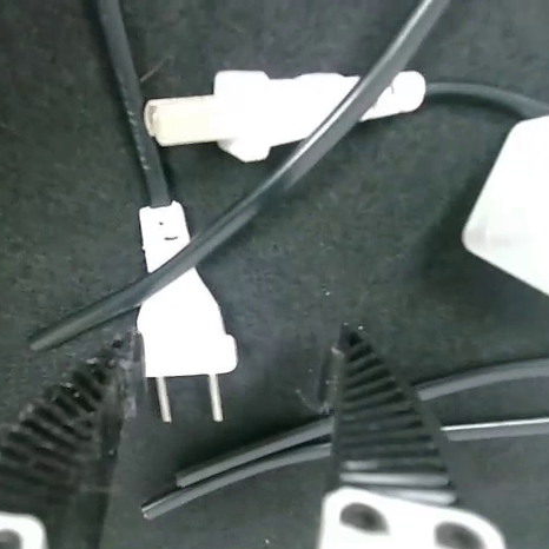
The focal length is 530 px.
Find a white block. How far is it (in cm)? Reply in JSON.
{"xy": [521, 212], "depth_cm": 10.2}
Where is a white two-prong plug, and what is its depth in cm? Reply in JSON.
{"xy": [185, 331], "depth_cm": 12.3}
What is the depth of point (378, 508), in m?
0.075
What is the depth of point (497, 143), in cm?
11.1
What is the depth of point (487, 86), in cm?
10.7
